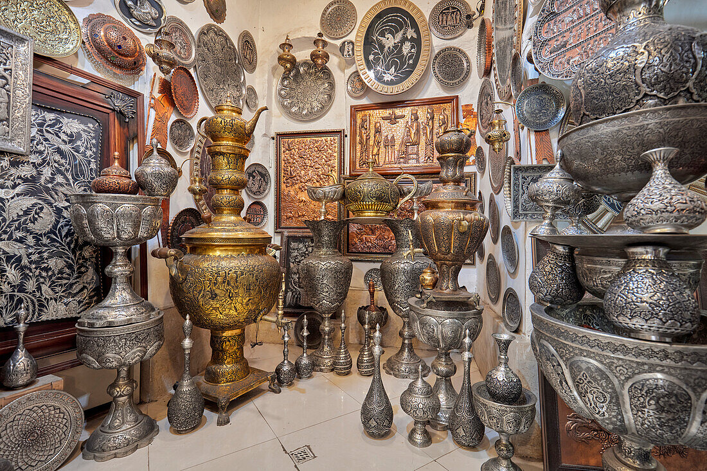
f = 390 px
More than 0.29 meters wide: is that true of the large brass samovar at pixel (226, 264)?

yes

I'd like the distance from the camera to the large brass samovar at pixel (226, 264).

roughly 1.35 meters

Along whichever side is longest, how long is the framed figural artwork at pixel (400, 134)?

roughly 0.63 meters

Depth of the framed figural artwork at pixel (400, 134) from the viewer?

roughly 2.12 meters

